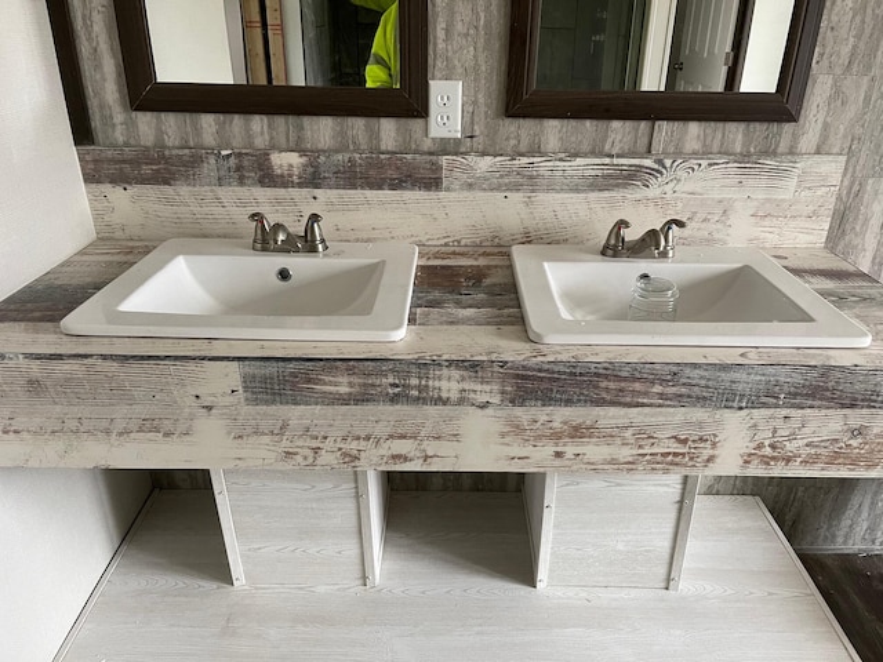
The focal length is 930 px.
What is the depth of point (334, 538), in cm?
182.5
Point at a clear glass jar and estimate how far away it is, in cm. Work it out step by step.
Location: (653, 299)
Opposite edges: (629, 304), (678, 295)
Size in the image = sqrt((678 - 629)^2 + (304 - 295)^2) = 50 px
Physical size ≈ 8.5 cm
Depth = focal length * physical size / size in the image = 930 * 8.5 / 50 = 158.1 cm
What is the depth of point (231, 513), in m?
1.79
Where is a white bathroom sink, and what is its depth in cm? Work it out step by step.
Location: (702, 299)
Opposite edges: (518, 286), (865, 330)
Size in the image = sqrt((865 - 518)^2 + (330 - 286)^2) = 350 px
Physical size ≈ 60.6 cm
Depth = focal length * physical size / size in the image = 930 * 60.6 / 350 = 161.0 cm
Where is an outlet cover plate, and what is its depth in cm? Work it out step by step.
Location: (446, 109)
Opposite edges: (444, 137), (447, 80)
Size in the image = sqrt((447 - 444)^2 + (137 - 80)^2) = 57 px
Physical size ≈ 10.3 cm
Depth = focal length * physical size / size in the image = 930 * 10.3 / 57 = 168.1 cm
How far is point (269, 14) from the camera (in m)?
1.66
